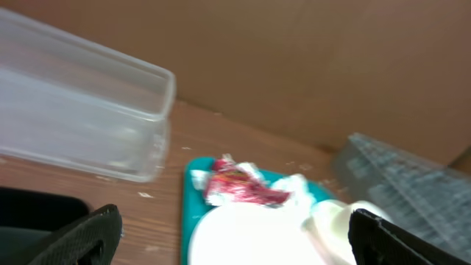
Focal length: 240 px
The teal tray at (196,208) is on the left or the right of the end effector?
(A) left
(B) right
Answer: A
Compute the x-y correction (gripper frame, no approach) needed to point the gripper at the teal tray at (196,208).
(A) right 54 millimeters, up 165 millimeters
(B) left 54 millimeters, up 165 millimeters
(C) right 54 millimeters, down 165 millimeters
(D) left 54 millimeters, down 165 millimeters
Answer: D
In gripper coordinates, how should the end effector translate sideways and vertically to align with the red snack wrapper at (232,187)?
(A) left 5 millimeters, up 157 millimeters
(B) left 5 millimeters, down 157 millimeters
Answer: B
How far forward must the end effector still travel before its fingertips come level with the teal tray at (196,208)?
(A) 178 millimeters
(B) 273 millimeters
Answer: A
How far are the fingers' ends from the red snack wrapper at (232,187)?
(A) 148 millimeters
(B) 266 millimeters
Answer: B
